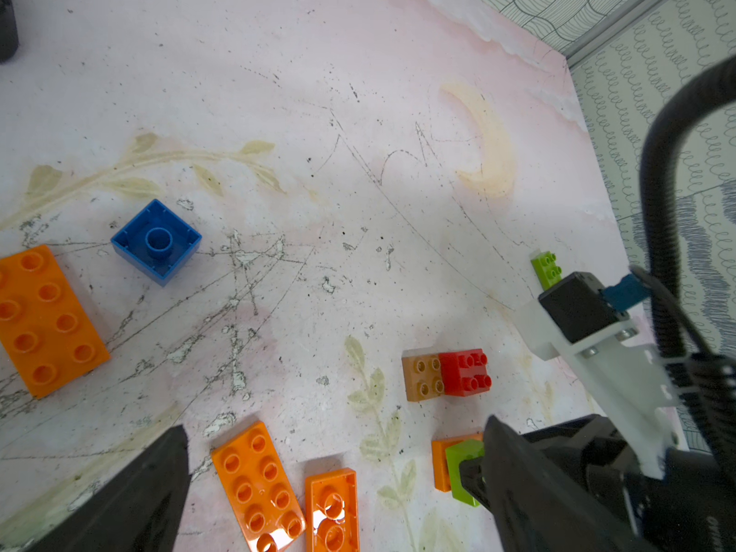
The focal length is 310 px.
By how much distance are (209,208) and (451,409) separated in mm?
244

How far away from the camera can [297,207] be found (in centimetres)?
23.6

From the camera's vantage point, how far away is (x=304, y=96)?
265 millimetres

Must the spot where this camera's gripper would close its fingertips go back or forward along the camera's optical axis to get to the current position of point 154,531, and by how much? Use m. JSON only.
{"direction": "back", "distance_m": 0.020}

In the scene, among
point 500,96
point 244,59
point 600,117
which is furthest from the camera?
point 600,117

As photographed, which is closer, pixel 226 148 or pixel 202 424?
pixel 202 424

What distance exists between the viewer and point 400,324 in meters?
0.267

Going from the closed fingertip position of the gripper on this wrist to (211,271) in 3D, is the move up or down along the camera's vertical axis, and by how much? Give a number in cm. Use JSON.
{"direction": "up", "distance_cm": 5.1}

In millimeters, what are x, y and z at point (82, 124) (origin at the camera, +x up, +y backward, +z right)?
(85, -167, -171)

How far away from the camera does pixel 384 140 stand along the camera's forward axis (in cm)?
30.8

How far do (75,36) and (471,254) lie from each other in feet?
1.172

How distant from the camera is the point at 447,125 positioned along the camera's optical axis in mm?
373

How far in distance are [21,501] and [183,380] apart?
0.076 m

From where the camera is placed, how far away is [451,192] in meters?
0.347

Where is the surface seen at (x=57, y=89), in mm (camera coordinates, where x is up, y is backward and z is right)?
(104, -163, -184)

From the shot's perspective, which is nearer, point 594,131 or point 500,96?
point 500,96

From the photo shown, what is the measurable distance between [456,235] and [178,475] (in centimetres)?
30.4

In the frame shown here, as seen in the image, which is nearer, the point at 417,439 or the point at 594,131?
the point at 417,439

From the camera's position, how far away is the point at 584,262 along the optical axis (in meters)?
0.478

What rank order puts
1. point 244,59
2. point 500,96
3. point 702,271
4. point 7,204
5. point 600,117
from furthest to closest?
point 600,117 > point 702,271 > point 500,96 > point 244,59 > point 7,204

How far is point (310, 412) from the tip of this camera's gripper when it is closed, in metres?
0.121

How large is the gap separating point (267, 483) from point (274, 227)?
0.499ft

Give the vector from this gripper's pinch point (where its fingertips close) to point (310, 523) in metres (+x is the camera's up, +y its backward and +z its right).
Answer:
(-0.086, -0.085, -0.025)

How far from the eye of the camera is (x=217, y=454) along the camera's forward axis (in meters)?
0.163

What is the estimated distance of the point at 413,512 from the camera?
23.4cm

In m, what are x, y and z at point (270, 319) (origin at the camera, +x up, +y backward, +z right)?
(-0.028, -0.205, -0.067)

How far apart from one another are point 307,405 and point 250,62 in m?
0.254
